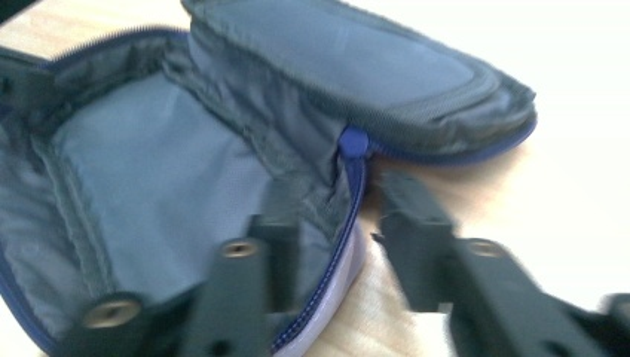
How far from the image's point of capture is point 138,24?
0.30m

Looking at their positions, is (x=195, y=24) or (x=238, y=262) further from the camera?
(x=195, y=24)

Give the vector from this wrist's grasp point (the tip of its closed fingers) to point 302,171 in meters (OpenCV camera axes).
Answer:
(-0.015, -0.010, 0.042)

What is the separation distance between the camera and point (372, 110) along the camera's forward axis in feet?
0.39

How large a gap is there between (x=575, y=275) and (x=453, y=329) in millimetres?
86

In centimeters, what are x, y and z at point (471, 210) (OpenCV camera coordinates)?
(6.9, 1.4, 14.0)

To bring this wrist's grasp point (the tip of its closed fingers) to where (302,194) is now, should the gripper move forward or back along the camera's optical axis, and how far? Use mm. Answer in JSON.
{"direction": "forward", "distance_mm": 37}

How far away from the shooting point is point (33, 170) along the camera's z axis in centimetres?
17.6

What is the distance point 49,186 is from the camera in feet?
0.56

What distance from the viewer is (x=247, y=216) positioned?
0.484 ft

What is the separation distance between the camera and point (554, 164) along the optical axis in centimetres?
14.5

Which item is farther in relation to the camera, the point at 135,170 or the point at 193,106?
the point at 193,106

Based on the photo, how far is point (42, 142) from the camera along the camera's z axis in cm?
19.4

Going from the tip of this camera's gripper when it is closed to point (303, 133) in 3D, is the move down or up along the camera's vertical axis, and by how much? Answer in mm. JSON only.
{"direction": "up", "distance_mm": 27}

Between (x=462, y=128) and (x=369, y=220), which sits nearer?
(x=462, y=128)

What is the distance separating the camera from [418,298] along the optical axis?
79mm

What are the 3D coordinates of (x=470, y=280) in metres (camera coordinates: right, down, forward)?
(0.029, 0.019, 0.060)

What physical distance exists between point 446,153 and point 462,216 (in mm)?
38

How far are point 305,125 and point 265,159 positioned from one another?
3.2cm

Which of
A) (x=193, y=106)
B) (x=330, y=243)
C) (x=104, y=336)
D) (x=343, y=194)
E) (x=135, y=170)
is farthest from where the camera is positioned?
(x=193, y=106)

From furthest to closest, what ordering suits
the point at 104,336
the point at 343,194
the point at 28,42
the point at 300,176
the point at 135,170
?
the point at 28,42
the point at 135,170
the point at 300,176
the point at 343,194
the point at 104,336

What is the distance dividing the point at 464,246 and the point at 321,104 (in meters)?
0.08

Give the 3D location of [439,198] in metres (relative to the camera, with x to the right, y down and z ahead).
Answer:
(0.056, 0.009, 0.146)

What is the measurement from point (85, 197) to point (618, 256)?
0.24 m

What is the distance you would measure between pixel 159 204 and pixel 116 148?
0.06 m

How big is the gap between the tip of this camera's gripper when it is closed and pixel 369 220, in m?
0.03

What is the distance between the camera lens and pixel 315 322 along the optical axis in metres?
0.09
